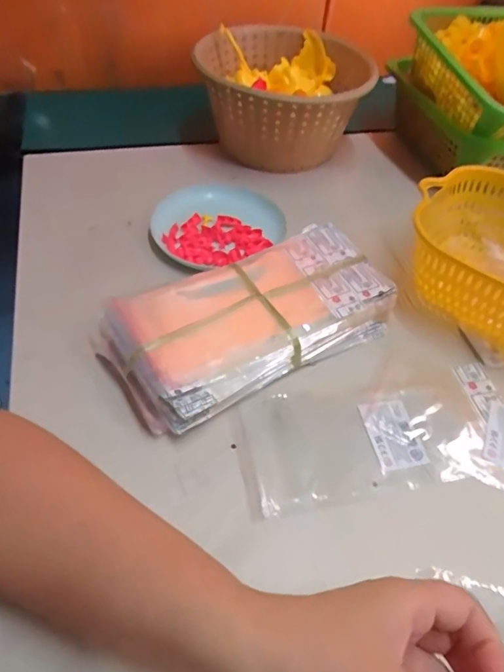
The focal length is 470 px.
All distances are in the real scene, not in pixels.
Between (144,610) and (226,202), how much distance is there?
427 mm

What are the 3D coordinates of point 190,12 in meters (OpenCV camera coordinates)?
(-0.095, -0.496, 0.717)

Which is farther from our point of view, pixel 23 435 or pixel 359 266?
pixel 359 266

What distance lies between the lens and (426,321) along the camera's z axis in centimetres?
46.6

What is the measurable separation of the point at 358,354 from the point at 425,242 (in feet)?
0.376

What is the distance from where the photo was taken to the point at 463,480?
359 mm

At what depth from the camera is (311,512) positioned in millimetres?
335

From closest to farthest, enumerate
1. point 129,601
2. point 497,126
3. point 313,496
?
point 129,601 < point 313,496 < point 497,126

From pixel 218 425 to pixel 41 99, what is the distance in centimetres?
65.7

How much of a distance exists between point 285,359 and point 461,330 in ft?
0.624

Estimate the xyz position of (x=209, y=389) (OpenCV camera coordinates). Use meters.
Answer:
(-0.033, 0.042, 0.365)

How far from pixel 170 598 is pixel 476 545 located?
22.3cm

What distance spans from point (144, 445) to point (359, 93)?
462mm

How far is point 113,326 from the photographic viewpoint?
411 millimetres

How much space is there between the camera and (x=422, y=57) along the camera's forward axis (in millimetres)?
567

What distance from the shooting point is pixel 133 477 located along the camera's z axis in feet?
1.174

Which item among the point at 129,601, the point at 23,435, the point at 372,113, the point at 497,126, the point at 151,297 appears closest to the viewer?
the point at 129,601

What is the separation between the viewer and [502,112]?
1.656 feet

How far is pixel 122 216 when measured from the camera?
1.775ft

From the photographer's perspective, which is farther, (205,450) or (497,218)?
(497,218)

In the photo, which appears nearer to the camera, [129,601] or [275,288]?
[129,601]

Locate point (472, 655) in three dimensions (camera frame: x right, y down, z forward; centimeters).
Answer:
(10.9, 15.7, 22.9)

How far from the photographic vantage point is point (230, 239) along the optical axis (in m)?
0.513
